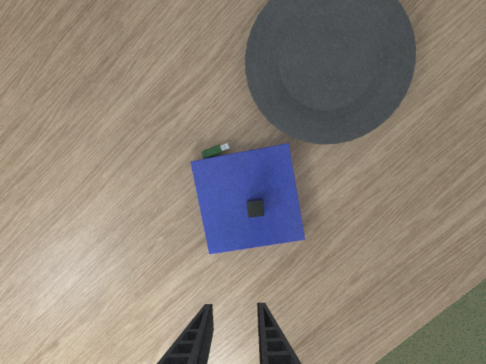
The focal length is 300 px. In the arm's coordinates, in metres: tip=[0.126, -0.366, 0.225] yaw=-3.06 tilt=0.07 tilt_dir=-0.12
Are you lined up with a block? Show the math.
Block: at (255, 208)
Spot straight below the gripper: (258, 206)
Offset right in the image ~ -0.004 m
Offset up in the image ~ -0.002 m
Image right, in the arm's axes = (cos(yaw), sin(yaw)) = (cos(-3.06), sin(-3.06)) = (-0.997, -0.082)
Image up, in the arm's axes = (-sin(yaw), cos(yaw)) = (0.082, -0.997)
Move = offset right * image right + offset up * image up = -0.004 * (-0.997, -0.082) + (-0.002) * (0.082, -0.997) = (0.004, 0.002) m
New position = tip + move = (0.126, -0.366) + (0.004, 0.002) = (0.130, -0.364) m
Distance to move = sqrt(0.004**2 + 0.002**2) = 0.004 m
Lined up (within 0.02 m)? 0.004 < 0.02, so yes
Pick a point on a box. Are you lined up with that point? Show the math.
Box: at (241, 185)
Spot straight below the gripper: (258, 206)
Offset right in the image ~ -0.025 m
Offset up in the image ~ 0.028 m
Image right, in the arm's axes = (cos(yaw), sin(yaw)) = (cos(-3.06), sin(-3.06)) = (-0.997, -0.082)
Image up, in the arm's axes = (-sin(yaw), cos(yaw)) = (0.082, -0.997)
Move = offset right * image right + offset up * image up = -0.025 * (-0.997, -0.082) + 0.028 * (0.082, -0.997) = (0.027, -0.026) m
New position = tip + move = (0.126, -0.366) + (0.027, -0.026) = (0.153, -0.392) m
Distance to move = sqrt(0.027**2 + (-0.026)**2) = 0.037 m
Lined up (within 0.02 m)? 0.037 >= 0.02, so no
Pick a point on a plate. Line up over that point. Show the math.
Plate: at (329, 66)
Spot straight below the gripper: (258, 206)
Offset right in the image ~ 0.106 m
Offset up in the image ~ 0.191 m
Image right, in the arm's axes = (cos(yaw), sin(yaw)) = (cos(-3.06), sin(-3.06)) = (-0.997, -0.082)
Image up, in the arm's axes = (-sin(yaw), cos(yaw)) = (0.082, -0.997)
Move = offset right * image right + offset up * image up = 0.106 * (-0.997, -0.082) + 0.191 * (0.082, -0.997) = (-0.090, -0.199) m
New position = tip + move = (0.126, -0.366) + (-0.090, -0.199) = (0.036, -0.565) m
Distance to move = sqrt((-0.090)**2 + (-0.199)**2) = 0.218 m
Lined up already (within 0.02 m)? 0.218 >= 0.02, so no
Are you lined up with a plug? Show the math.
Plug: at (214, 150)
Spot straight below the gripper: (258, 206)
Offset right in the image ~ -0.063 m
Offset up in the image ~ 0.079 m
Image right, in the arm's axes = (cos(yaw), sin(yaw)) = (cos(-3.06), sin(-3.06)) = (-0.997, -0.082)
Image up, in the arm's axes = (-sin(yaw), cos(yaw)) = (0.082, -0.997)
Move = offset right * image right + offset up * image up = -0.063 * (-0.997, -0.082) + 0.079 * (0.082, -0.997) = (0.069, -0.074) m
New position = tip + move = (0.126, -0.366) + (0.069, -0.074) = (0.195, -0.440) m
Distance to move = sqrt(0.069**2 + (-0.074)**2) = 0.101 m
Lined up (within 0.02 m)? 0.101 >= 0.02, so no
